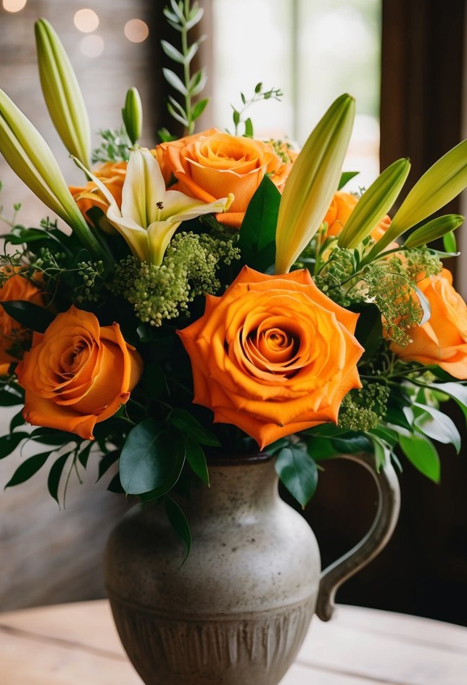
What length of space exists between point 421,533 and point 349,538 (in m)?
0.21

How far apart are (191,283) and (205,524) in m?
0.23

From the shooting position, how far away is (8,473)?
2300 millimetres

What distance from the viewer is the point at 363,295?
0.87m

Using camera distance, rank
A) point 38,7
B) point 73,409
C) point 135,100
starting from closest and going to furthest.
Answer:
point 73,409, point 135,100, point 38,7

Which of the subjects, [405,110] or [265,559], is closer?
[265,559]

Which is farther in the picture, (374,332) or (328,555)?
(328,555)

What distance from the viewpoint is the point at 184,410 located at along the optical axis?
0.82 metres

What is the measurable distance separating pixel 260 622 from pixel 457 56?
1773 mm

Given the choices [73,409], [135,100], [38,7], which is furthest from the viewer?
[38,7]

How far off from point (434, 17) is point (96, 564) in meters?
1.69

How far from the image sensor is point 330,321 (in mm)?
761

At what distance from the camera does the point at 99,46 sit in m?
2.49

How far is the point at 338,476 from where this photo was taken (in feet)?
8.38

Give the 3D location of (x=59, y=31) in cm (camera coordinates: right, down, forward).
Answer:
(-43, -77, 233)

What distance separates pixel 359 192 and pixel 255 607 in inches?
16.7

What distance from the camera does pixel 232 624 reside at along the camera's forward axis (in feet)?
2.87

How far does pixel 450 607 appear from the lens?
2459 mm

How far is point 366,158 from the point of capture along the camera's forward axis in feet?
8.14

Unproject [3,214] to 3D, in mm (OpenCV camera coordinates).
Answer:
(-555, -308, 2264)

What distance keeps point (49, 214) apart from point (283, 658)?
1.66 metres

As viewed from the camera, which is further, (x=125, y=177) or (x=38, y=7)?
(x=38, y=7)

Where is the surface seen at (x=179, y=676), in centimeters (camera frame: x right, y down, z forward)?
(-5, 32, 90)
